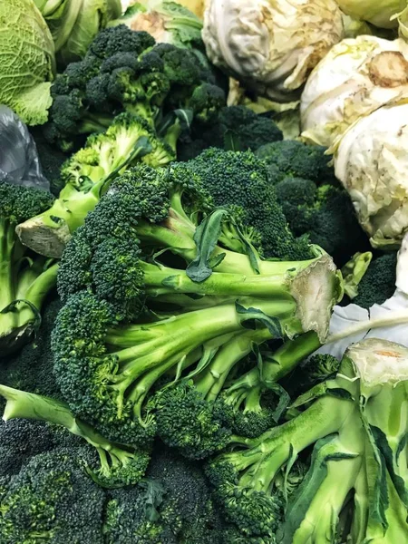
How far from the camera would you say the cut broccoli stem near x=224, y=281 is? Measure in cm.
46.1 centimeters
Camera-to-small broccoli piece near x=92, y=180 range? Measure in cm.
56.7 centimeters
How far away from the viewer does point x=209, y=378 sit? Measure in cm.
47.4 centimeters
What distance separates the fresh green vegetable near x=127, y=86 from the camera? Measure in cm.
62.3 centimeters
How much distance lies between the cut broccoli stem near x=224, y=281 and the small broccoli piece near x=92, y=180, point to point? Measure in cm.
15.7 centimeters
What's the range from the camera to the broccoli near x=154, y=293? Measure in cm.
47.0 centimeters
Find the depth of point x=377, y=458. Measure in cm.
44.8 centimeters
